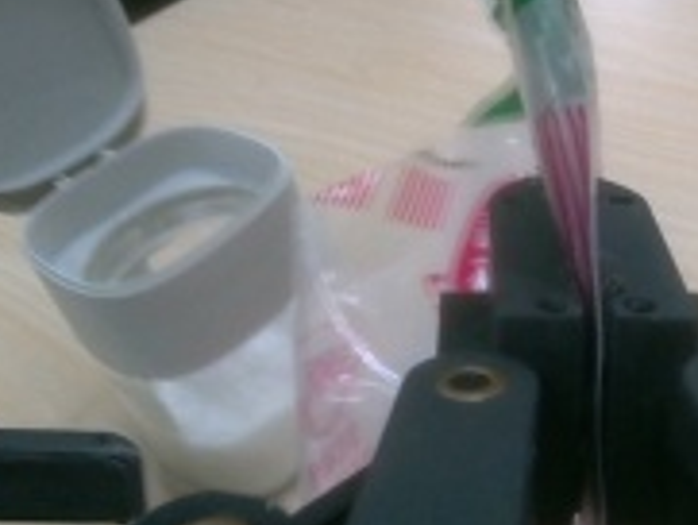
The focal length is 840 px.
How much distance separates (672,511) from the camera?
2.86 inches

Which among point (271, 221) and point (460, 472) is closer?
point (460, 472)

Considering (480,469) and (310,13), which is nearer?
(480,469)

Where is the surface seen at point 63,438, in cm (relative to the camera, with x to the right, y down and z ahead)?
(-7.0, 4.3, 22.7)

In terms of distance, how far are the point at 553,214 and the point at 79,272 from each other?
214mm

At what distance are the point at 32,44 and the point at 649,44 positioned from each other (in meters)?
0.330

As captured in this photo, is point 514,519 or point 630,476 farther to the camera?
point 630,476

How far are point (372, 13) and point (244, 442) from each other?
14.96 inches

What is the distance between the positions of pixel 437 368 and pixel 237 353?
0.200 metres

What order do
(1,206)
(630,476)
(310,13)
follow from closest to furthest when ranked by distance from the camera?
(630,476), (1,206), (310,13)

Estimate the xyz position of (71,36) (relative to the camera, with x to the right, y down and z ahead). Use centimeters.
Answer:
(-8.9, -7.4, 28.5)

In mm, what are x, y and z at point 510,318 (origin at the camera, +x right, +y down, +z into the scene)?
(15, 5, 77)

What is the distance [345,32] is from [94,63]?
0.978 feet

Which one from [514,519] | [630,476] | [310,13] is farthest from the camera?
[310,13]

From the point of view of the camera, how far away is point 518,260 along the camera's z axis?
0.087m

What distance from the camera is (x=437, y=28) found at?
0.540m

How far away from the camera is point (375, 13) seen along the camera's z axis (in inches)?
22.84

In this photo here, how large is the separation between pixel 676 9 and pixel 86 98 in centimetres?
35.3

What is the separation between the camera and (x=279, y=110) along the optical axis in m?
0.509

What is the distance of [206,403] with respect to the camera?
27.7 cm

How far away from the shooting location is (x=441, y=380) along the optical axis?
0.071 m

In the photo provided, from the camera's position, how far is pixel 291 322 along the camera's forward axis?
0.894ft

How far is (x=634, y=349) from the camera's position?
75 mm
